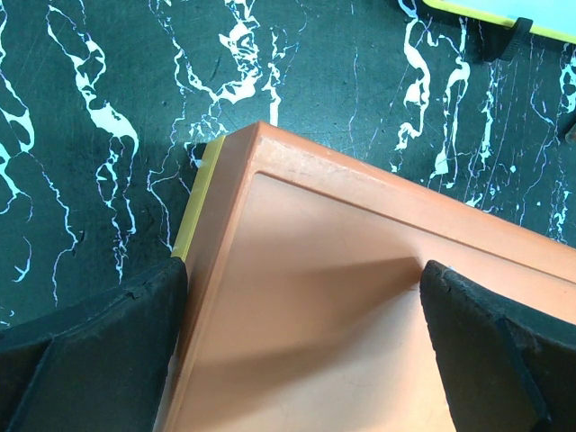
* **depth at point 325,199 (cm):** 13
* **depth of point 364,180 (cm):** 13
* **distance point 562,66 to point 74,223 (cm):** 42
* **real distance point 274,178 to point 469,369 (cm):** 8
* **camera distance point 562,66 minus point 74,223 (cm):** 10
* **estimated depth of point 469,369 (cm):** 10
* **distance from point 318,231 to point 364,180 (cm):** 2
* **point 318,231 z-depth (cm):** 13
